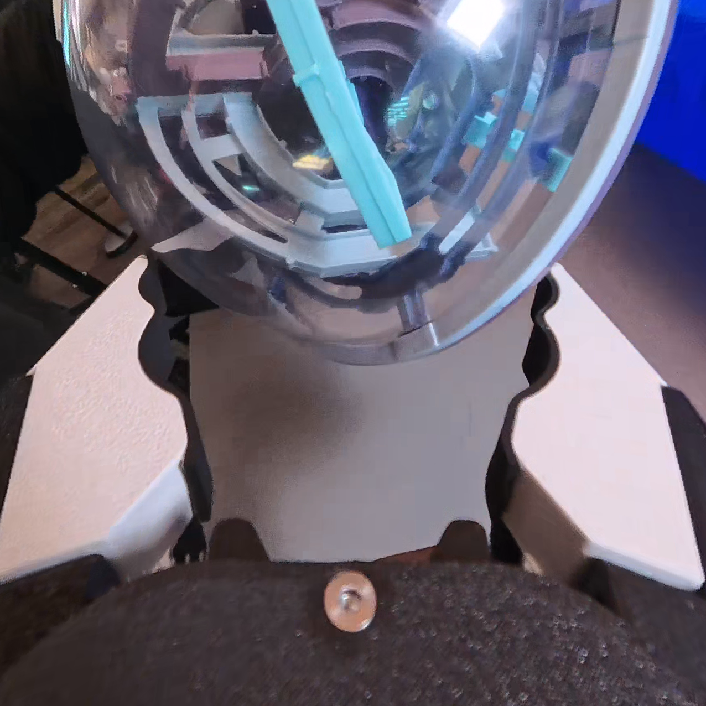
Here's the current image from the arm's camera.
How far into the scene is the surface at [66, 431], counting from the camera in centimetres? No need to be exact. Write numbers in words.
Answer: eight centimetres
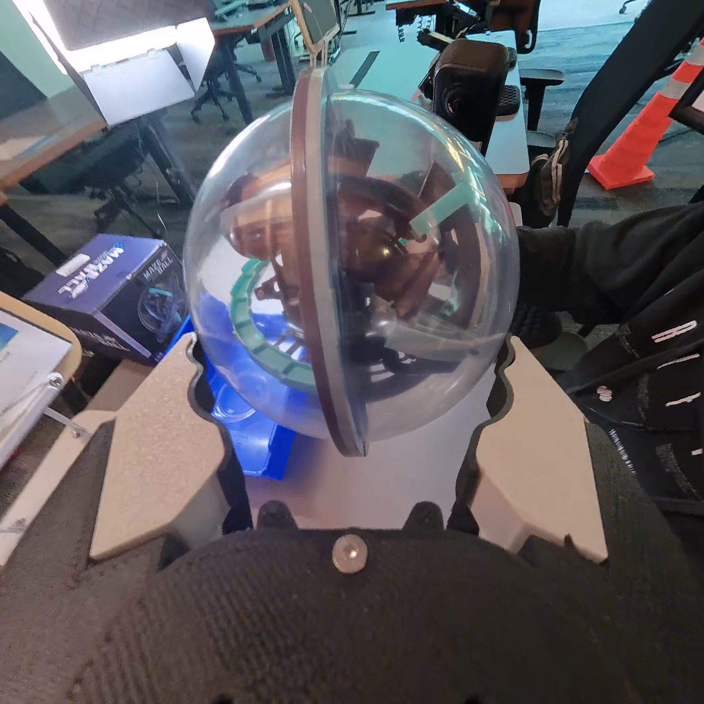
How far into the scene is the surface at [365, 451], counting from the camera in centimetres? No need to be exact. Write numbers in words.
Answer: eleven centimetres
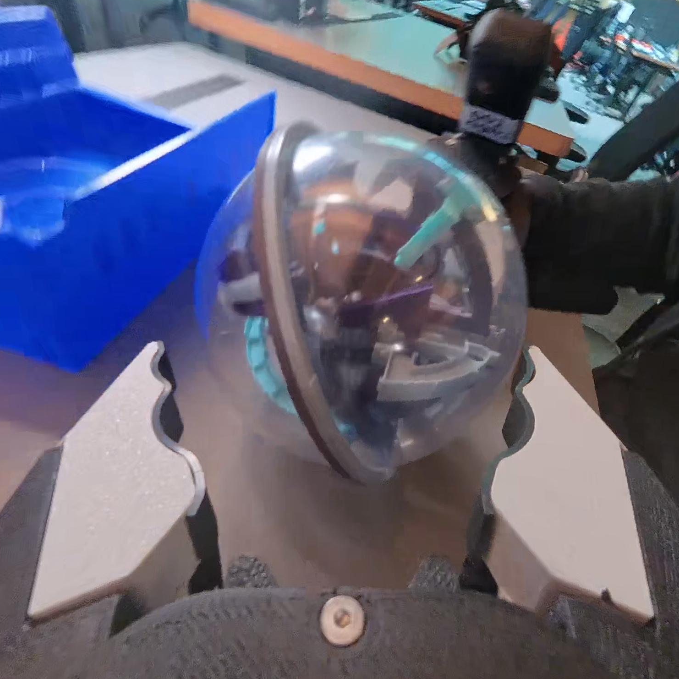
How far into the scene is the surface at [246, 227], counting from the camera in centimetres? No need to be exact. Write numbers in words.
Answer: twelve centimetres
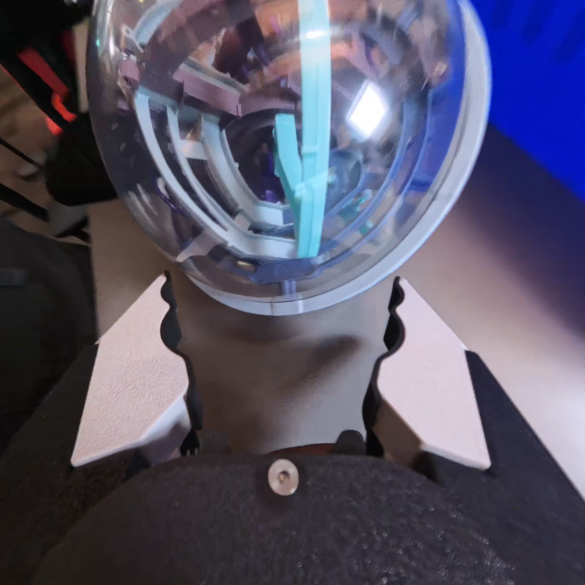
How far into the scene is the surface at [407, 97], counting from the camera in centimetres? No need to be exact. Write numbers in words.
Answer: nine centimetres
